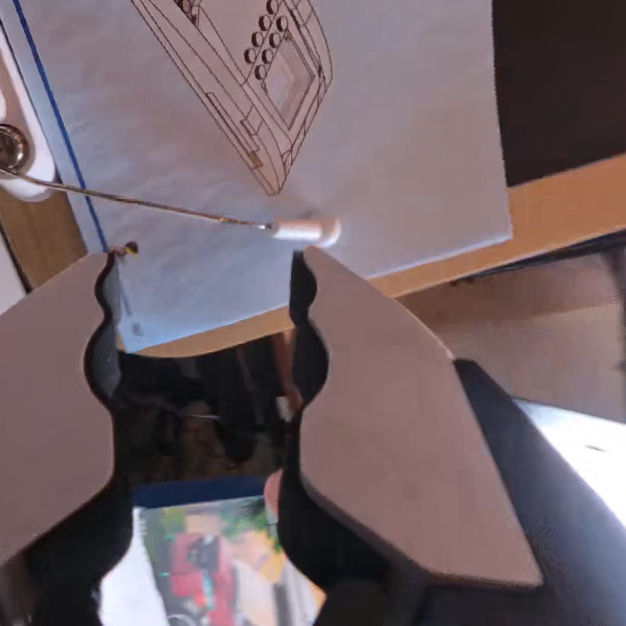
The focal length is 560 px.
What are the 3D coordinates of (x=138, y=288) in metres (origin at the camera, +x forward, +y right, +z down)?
(0.156, -0.052, -0.008)

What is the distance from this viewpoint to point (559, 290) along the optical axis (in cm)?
395.4

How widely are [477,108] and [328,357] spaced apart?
10.8 centimetres

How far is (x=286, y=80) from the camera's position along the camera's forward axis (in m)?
0.15

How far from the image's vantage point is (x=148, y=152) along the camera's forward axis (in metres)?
0.14

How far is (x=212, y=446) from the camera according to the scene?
226.7cm

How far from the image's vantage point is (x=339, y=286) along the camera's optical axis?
11.4cm

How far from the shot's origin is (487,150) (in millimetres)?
176

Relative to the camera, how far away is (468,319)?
3.90 metres

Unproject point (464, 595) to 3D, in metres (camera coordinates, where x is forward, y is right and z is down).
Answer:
(0.066, 0.015, 0.030)

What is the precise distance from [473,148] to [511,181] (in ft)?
0.06

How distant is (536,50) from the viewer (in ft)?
0.56

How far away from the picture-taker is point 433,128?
0.550 ft

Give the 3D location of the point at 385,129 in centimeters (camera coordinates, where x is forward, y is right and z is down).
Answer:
(16.3, 1.9, -5.2)
